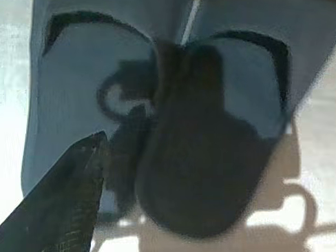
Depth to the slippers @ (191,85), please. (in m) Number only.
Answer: 0.309
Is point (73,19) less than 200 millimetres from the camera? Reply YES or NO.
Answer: NO
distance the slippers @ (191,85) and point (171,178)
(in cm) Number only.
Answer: 6.5
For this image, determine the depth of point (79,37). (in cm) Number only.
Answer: 31.3
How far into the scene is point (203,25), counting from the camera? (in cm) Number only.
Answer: 32.6
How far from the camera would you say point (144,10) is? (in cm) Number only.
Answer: 31.2
